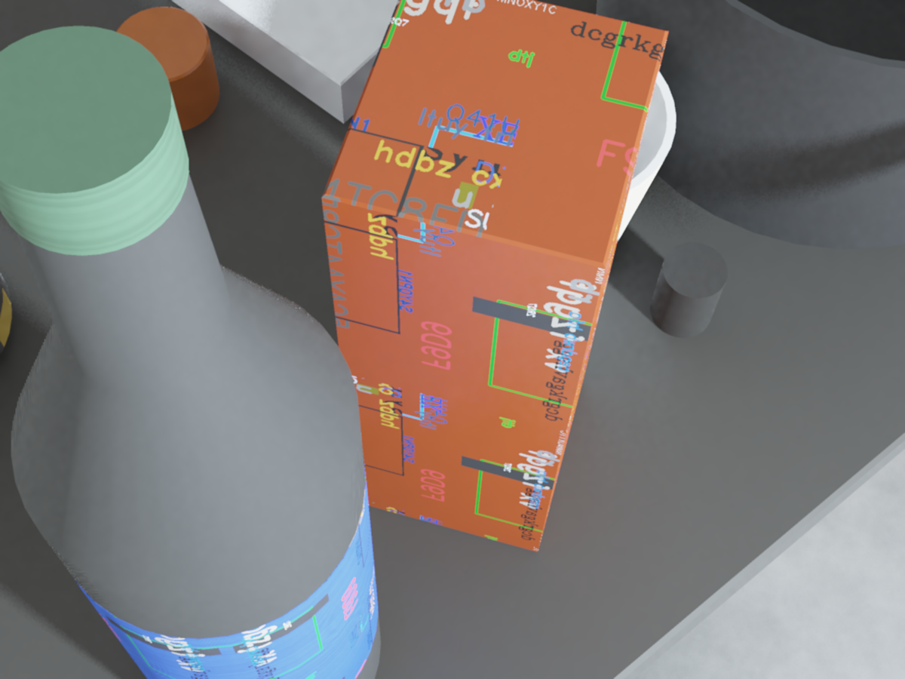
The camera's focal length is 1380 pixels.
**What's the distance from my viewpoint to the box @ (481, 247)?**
315 mm.

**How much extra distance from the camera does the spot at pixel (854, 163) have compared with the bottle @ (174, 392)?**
240 mm.

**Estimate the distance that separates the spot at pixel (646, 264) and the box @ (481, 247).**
235 mm.

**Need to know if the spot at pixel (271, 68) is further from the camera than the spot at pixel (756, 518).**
Yes.

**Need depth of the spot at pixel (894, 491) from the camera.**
1277 mm.

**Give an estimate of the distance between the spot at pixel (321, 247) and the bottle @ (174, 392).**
292 mm.

